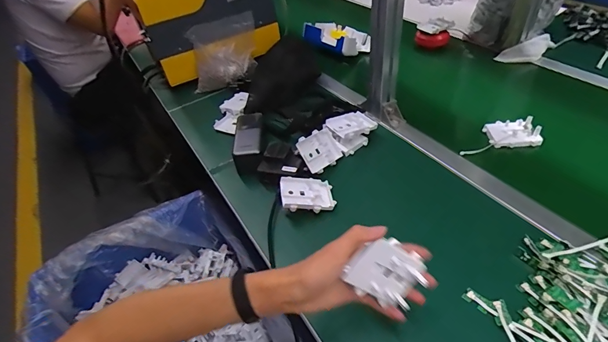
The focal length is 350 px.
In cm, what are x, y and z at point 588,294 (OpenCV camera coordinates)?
(33.0, 14.3, 40.4)

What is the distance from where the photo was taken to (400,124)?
2.283 ft

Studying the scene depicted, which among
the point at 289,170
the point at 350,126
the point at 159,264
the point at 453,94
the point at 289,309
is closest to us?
the point at 289,309

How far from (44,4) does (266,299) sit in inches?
45.18

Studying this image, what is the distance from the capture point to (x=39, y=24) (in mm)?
1164

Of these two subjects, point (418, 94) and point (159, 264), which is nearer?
point (159, 264)

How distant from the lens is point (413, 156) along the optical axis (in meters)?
0.633

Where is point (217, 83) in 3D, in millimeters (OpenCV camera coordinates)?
(-213, -215, 858)

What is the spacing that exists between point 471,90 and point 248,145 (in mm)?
696

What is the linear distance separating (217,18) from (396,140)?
1.683ft

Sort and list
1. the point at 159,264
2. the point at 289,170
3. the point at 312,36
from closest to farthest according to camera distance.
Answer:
the point at 289,170 < the point at 159,264 < the point at 312,36

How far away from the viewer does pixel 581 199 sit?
634 mm

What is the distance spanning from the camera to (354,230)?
0.355m

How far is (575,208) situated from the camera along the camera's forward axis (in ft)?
2.098

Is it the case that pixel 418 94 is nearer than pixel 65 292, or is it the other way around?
pixel 65 292

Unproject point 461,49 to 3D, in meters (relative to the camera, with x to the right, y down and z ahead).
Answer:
(0.438, -0.338, 0.970)

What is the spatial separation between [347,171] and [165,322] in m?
0.376

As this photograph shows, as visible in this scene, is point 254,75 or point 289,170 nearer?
point 289,170

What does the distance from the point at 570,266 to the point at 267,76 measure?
680mm

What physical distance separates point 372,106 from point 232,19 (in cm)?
37.3

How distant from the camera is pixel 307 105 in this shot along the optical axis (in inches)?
31.92

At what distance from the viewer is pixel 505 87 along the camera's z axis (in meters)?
0.890

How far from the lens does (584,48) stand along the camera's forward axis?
832 millimetres
